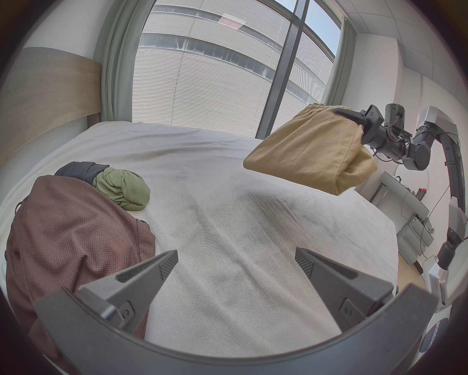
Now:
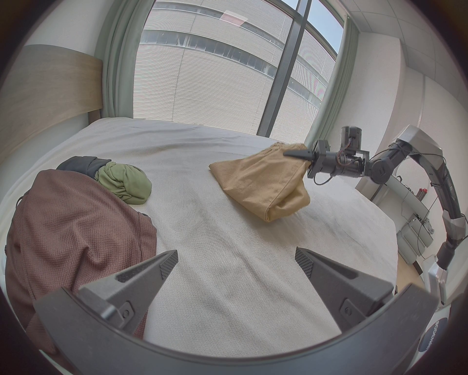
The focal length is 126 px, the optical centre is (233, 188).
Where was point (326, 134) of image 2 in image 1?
hidden
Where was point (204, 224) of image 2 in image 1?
[203, 231]
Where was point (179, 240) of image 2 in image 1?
[177, 247]
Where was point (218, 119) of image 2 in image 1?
[217, 122]
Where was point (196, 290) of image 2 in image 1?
[195, 297]
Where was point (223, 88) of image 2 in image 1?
[222, 91]
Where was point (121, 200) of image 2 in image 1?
[119, 207]
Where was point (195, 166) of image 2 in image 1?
[194, 171]
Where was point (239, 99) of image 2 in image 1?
[238, 103]
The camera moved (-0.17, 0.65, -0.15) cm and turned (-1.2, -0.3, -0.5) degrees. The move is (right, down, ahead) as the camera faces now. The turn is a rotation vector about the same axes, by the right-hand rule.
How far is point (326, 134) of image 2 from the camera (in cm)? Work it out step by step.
In image 1: hidden, so can't triangulate
Depth by eye ≈ 155.7 cm
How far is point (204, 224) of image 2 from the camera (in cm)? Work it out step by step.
In image 1: (203, 231)
Lens distortion: small
Corrected for the turn = (203, 231) rotated by (1.2, 0.3, 0.5) degrees = (204, 228)
Shift in y = 228 - 224 = 4 px, too small to triangulate
Depth by eye ≈ 22.1 cm
